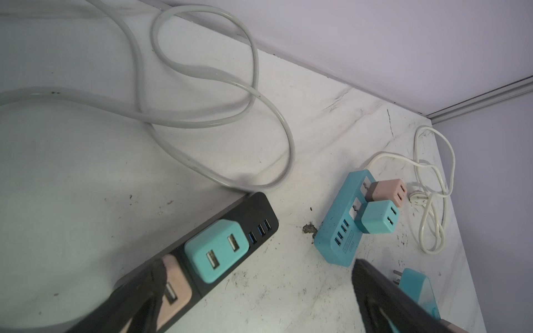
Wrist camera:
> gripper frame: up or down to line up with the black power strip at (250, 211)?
down
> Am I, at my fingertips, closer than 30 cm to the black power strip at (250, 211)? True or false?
true
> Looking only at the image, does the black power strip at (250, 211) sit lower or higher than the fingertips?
higher
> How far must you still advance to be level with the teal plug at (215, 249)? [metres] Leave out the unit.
0.036
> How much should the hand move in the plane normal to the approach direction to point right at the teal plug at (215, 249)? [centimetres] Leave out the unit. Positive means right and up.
[-3.3, -2.6]
